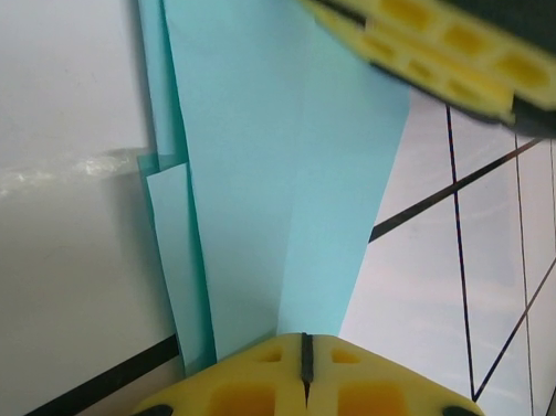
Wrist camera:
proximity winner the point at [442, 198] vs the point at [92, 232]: point at [92, 232]
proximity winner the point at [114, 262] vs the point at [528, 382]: point at [114, 262]
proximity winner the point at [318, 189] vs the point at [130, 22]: point at [130, 22]
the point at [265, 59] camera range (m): 0.094
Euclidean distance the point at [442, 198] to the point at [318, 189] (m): 0.080
